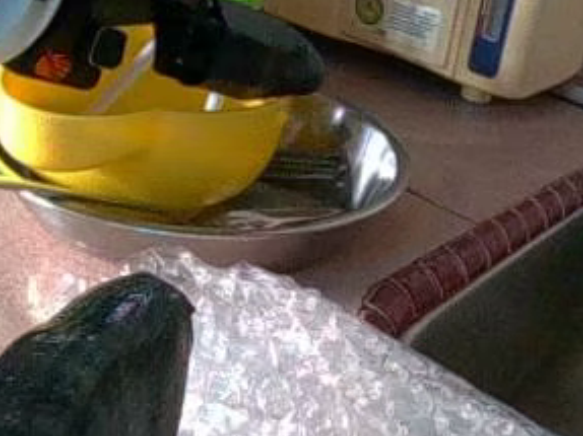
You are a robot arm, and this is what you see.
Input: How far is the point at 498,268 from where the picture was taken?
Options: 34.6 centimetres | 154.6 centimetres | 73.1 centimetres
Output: 34.6 centimetres
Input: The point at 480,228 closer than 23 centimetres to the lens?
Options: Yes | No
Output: No
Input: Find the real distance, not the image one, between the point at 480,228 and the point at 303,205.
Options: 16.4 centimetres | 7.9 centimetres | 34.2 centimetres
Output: 7.9 centimetres
